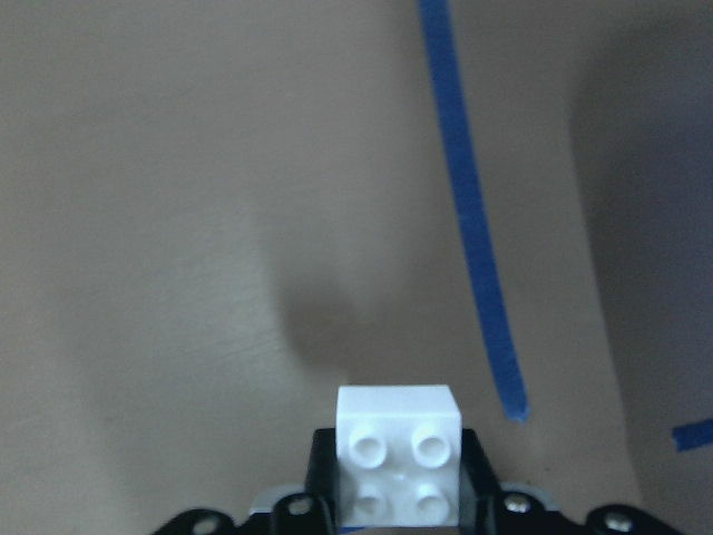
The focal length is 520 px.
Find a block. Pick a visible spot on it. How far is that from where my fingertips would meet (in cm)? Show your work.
Where the fingertips would meet: pixel (399, 455), depth ≈ 16.0 cm
Block: pixel (397, 431), depth ≈ 13.8 cm
Forward = object depth - fingertip depth = 13.8 - 16.0 = -2.2 cm
Right of the fingertips ≈ -0.2 cm
Down from the fingertips ≈ -1.4 cm
Distance = √(forward² + right² + down²) = √((-2.2)² + (-0.2)² + (-1.4)²) = 2.6 cm
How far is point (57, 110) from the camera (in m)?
0.192
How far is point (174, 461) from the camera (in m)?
0.208
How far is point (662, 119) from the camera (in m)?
0.181
